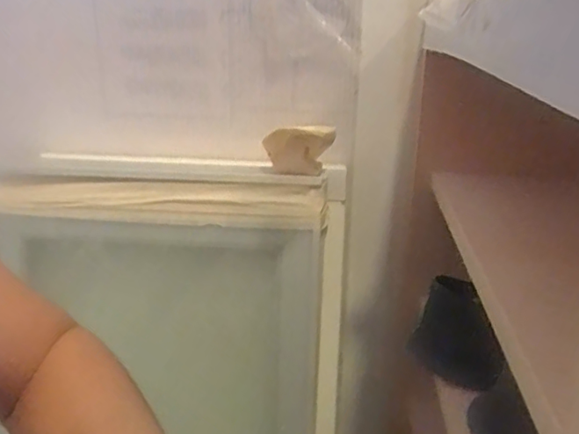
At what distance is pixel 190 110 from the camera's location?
67.3 centimetres

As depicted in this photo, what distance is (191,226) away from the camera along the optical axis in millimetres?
604

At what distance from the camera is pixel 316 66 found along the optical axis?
63.3 centimetres

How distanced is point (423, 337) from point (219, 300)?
8.64 inches

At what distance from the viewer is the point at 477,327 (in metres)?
0.495

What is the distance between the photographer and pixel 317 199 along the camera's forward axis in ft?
1.951

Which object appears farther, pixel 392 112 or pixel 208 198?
pixel 392 112

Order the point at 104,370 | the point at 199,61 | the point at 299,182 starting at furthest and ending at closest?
the point at 199,61 → the point at 299,182 → the point at 104,370

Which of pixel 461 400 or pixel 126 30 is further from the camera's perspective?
pixel 126 30

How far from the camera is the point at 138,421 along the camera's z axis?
330 mm

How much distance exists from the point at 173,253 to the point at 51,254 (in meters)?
0.138

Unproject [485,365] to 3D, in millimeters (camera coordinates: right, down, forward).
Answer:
(170, 128, 483)

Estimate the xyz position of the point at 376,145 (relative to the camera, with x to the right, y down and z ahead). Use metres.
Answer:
(0.118, -0.097, 0.754)

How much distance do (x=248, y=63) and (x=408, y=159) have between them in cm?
23.0

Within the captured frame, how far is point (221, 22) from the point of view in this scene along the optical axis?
0.637m

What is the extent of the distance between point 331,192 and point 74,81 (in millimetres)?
339

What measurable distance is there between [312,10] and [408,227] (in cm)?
29.5

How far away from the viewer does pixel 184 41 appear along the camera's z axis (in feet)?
2.126

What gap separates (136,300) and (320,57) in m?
0.341

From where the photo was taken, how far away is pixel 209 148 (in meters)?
0.681

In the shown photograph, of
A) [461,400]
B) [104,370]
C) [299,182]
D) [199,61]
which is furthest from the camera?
[199,61]

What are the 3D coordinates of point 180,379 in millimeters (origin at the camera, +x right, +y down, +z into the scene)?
(-120, 180, 615)
